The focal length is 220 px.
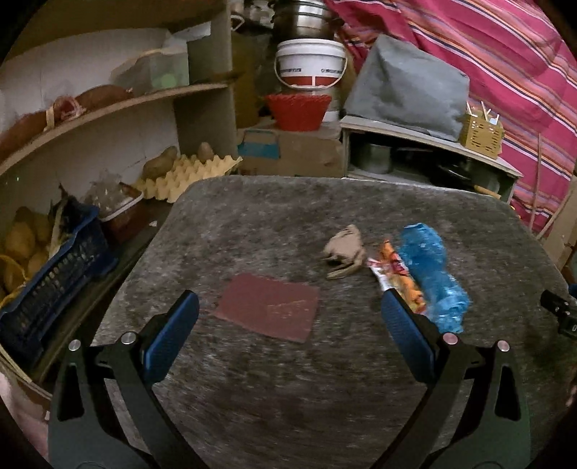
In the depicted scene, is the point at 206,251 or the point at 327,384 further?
the point at 206,251

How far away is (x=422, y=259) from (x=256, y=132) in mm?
641

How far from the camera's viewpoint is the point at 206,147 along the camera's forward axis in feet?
2.131

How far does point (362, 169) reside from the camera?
0.825 meters

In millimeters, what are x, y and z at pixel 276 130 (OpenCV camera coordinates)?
(-38, -320, 665)

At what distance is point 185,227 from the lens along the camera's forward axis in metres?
0.294

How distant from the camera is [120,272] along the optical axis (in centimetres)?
34.9

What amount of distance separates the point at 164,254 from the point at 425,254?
29.5cm

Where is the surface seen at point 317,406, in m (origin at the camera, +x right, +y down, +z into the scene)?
(0.021, 0.127, 0.123)

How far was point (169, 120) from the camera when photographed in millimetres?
665

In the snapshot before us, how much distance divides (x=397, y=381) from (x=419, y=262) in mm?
110

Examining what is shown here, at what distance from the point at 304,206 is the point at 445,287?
22.3 cm

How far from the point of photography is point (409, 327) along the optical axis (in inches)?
2.98

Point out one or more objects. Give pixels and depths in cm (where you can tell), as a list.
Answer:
- flat dark red sheet [268,310]: 19.0 cm
- dark blue crate [47,299]
- crushed blue plastic bottle [432,274]: 16.0 cm
- crumpled beige wad [343,248]: 21.3 cm
- orange snack wrapper [395,276]: 19.3 cm
- grey stone table [288,378]: 14.3 cm

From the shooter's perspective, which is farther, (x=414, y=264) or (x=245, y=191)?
(x=245, y=191)

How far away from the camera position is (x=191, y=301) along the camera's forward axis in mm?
97

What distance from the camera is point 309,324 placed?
17.6 cm
